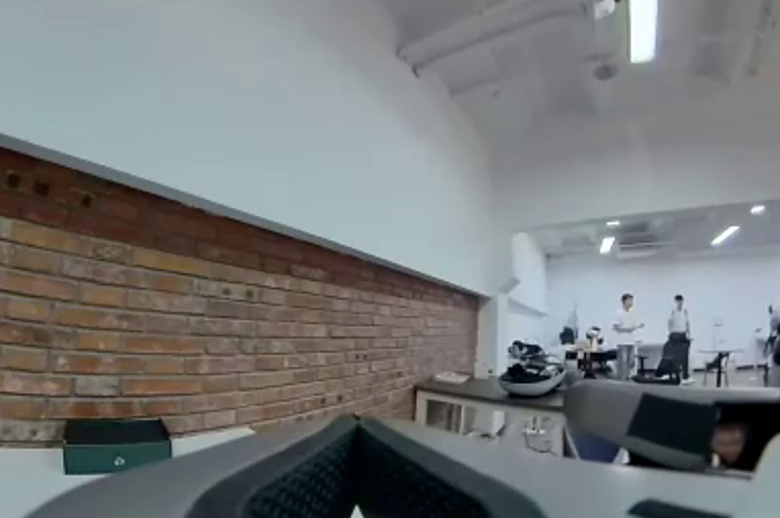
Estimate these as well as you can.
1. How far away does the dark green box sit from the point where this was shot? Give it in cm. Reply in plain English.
Roughly 51.6 cm from the viewpoint.
